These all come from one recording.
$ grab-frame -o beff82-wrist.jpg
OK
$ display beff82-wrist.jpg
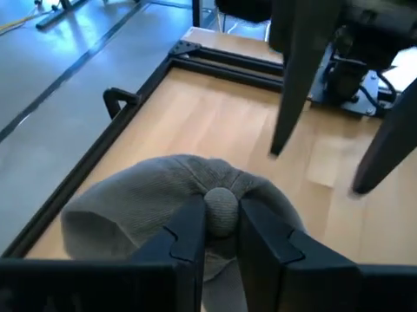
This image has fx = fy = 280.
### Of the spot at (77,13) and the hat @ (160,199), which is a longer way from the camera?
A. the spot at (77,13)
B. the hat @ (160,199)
A

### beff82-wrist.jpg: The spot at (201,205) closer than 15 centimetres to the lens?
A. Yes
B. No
A

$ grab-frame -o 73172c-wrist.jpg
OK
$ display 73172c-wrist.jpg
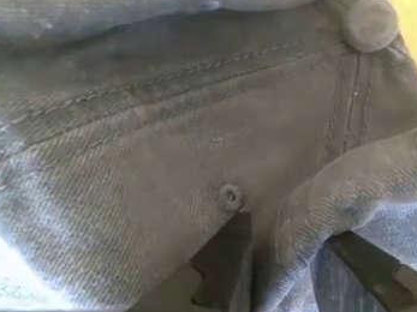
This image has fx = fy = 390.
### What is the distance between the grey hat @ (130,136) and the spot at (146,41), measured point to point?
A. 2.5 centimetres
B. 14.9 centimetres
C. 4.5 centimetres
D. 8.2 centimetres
A

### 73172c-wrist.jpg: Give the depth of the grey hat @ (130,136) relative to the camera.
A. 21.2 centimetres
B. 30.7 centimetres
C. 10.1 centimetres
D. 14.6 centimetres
C

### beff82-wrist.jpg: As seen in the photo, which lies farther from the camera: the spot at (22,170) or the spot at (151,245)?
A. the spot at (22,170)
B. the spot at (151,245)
A

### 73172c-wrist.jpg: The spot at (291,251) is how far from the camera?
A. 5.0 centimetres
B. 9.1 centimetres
B

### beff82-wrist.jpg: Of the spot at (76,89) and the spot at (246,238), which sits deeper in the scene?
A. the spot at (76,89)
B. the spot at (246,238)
A

